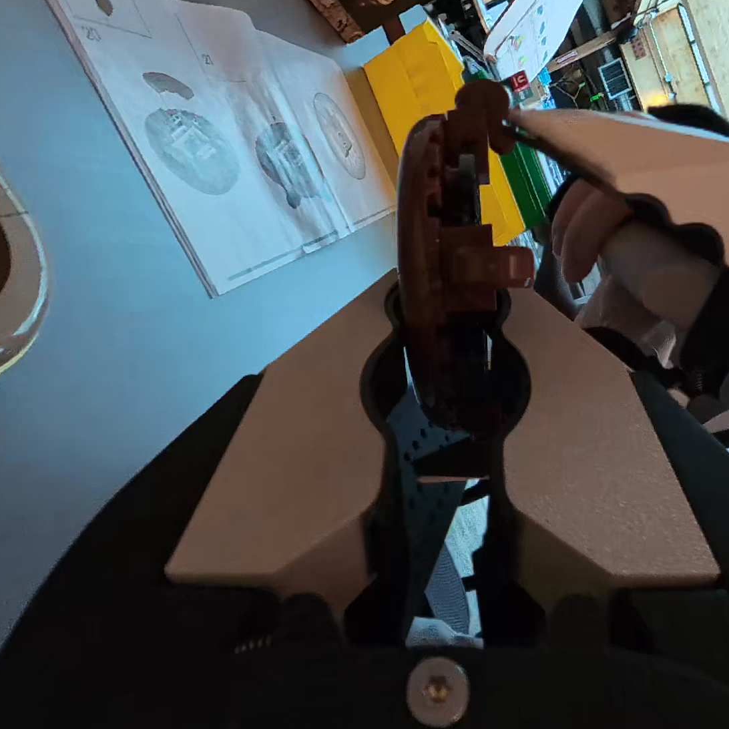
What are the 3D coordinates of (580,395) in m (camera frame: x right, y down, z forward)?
(0.037, 0.005, 0.085)

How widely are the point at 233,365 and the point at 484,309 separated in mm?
203

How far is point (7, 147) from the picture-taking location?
8.70 inches

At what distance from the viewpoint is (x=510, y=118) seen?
0.11 metres

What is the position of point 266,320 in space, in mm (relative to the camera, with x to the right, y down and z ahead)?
(-52, -28, 326)

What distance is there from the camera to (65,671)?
0.213 ft

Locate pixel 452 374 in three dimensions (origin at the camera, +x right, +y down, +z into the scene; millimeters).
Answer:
(21, 2, 117)

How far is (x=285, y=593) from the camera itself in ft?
0.23

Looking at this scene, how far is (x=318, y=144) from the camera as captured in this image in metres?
0.47

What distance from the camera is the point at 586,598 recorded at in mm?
60

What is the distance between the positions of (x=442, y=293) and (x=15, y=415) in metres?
0.15

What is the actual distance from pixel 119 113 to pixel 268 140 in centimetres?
12.2

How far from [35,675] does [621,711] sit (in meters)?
0.06

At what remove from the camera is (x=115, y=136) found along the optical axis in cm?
26.8

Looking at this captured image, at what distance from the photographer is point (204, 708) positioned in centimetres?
5.5

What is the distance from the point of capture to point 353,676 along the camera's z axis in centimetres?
5.5

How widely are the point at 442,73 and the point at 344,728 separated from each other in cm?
70.0
